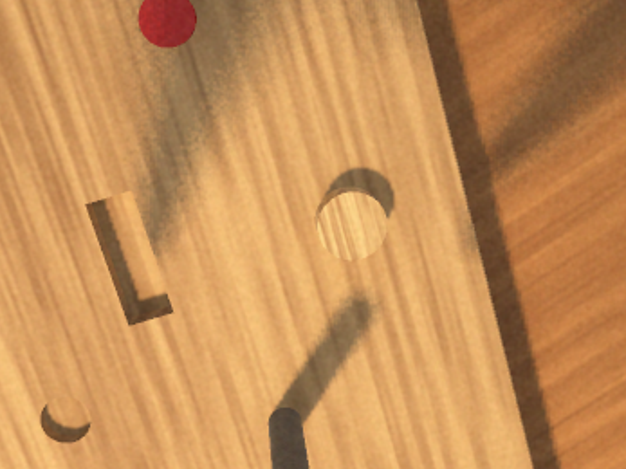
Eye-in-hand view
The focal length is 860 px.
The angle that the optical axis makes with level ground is 76 degrees.
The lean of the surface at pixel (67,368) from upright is 90 degrees.
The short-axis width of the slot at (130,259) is 1 centimetre.
